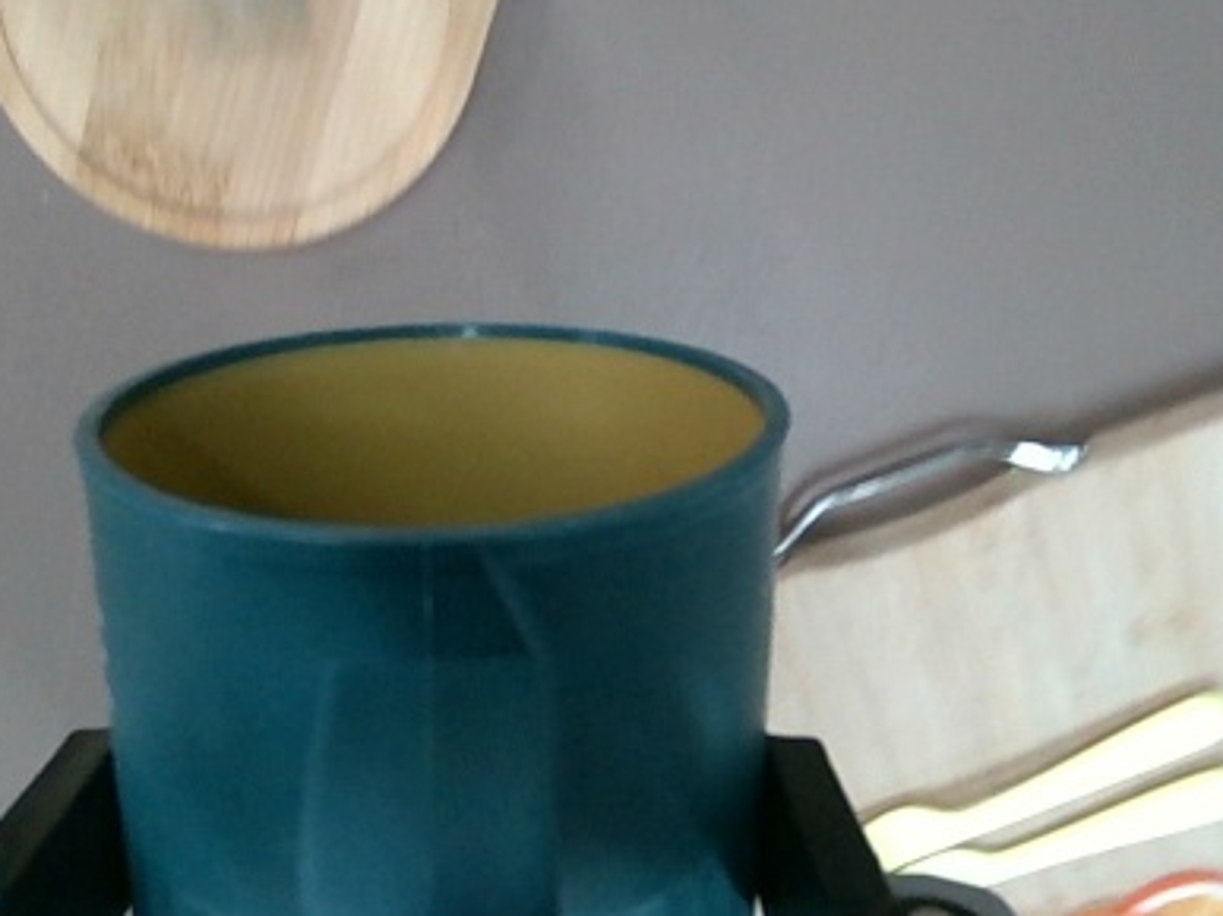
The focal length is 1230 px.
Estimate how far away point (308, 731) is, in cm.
10.4
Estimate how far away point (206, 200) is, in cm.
34.4
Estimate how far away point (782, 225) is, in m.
0.368
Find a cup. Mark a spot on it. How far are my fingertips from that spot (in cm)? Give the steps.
Where the fingertips would meet: at (445, 820), depth ≈ 16.4 cm
Cup: at (437, 579), depth ≈ 10.0 cm
Ahead = object depth - fingertip depth = 10.0 - 16.4 = -6.4 cm
Right of the fingertips ≈ 0.3 cm
Down from the fingertips ≈ -4.4 cm
Distance = √(ahead² + right² + down²) = √((-6.4)² + 0.3² + (-4.4)²) = 7.8 cm
